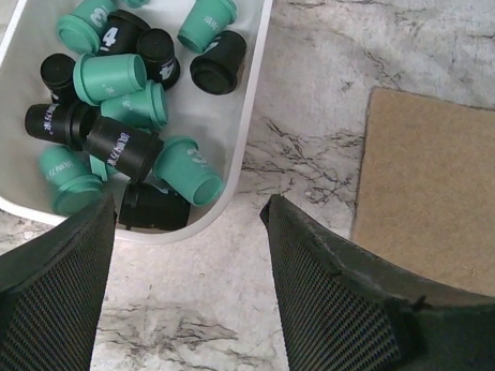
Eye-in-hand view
The gap between the jaw tips and the olive-brown cloth at 429,197 is about 22.8 cm.
